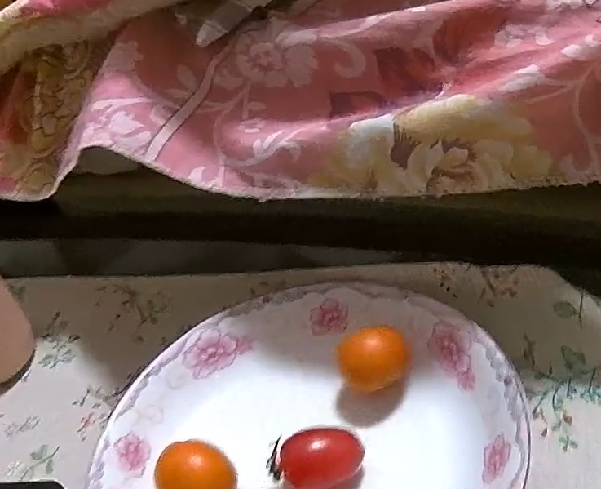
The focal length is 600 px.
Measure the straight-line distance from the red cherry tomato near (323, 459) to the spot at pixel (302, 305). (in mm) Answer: roughly 89 millimeters
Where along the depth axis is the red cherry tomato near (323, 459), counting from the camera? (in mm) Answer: roughly 217 millimeters
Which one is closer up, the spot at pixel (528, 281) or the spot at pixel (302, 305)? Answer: the spot at pixel (528, 281)
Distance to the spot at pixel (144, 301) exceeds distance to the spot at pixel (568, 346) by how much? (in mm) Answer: roughly 122 millimeters
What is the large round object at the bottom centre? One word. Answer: Plate
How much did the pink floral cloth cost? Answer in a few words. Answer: Can't tell from the photo.
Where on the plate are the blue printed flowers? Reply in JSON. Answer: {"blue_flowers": false, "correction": "the plate's printed flowers are pink", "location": "around the rim"}
